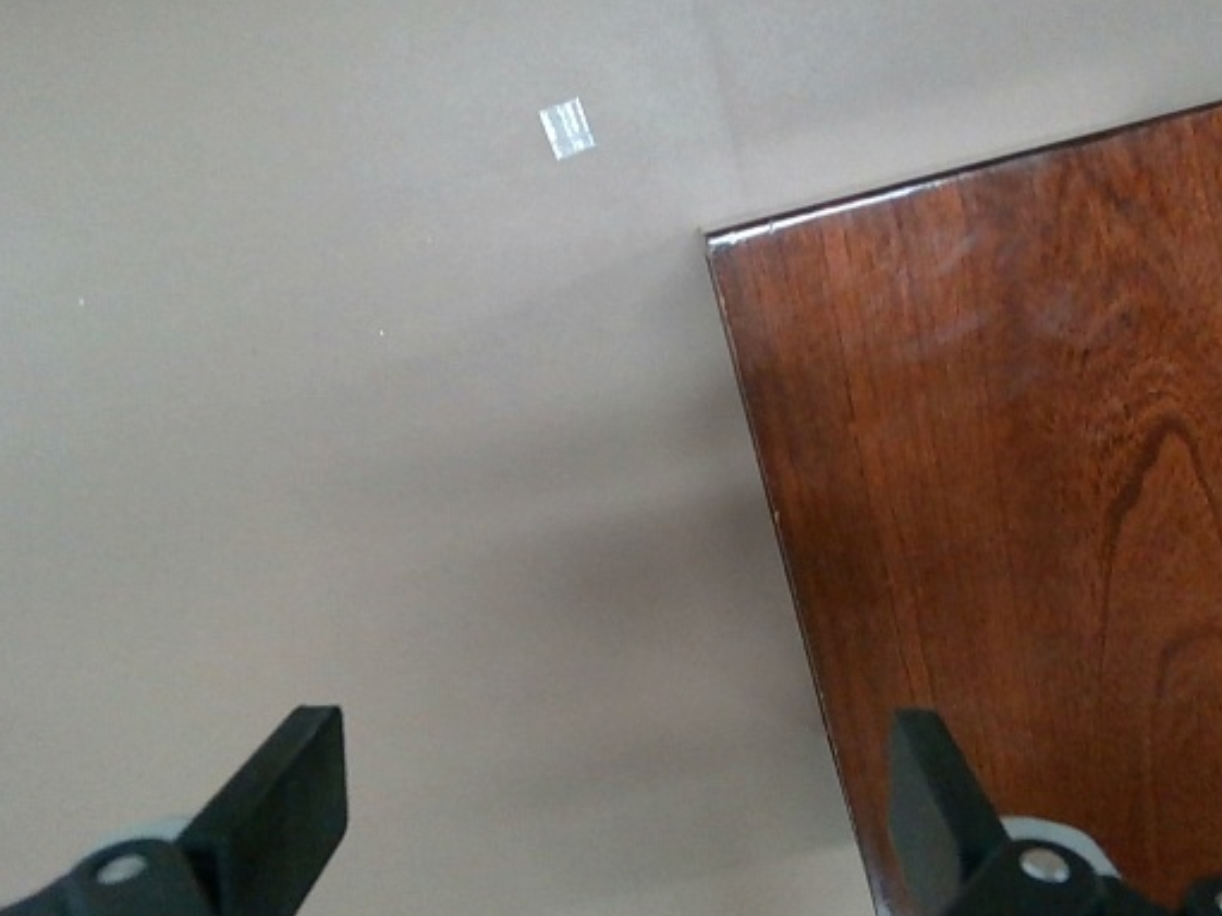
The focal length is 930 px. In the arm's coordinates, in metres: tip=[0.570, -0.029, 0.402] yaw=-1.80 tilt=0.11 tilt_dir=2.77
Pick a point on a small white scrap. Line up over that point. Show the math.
Small white scrap: pixel (565, 125)
Where the gripper would land: (669, 355)
Error right in the image ≈ -0.057 m
Error up in the image ≈ 0.134 m
Image right, in the arm's axes = (cos(yaw), sin(yaw)) = (cos(-1.80), sin(-1.80)) = (-0.227, -0.974)
Image up, in the arm's axes = (-sin(yaw), cos(yaw)) = (0.974, -0.227)
Move = error right × image right + error up × image up = -0.057 × (-0.227, -0.974) + 0.134 × (0.974, -0.227) = (0.143, 0.025) m
Goal = tip + move = (0.570, -0.029) + (0.143, 0.025) = (0.713, -0.004) m
Length of the move = √(0.143² + 0.025²) = 0.145 m
Lined up already (within 0.02 m)? 0.145 ≥ 0.02, so no
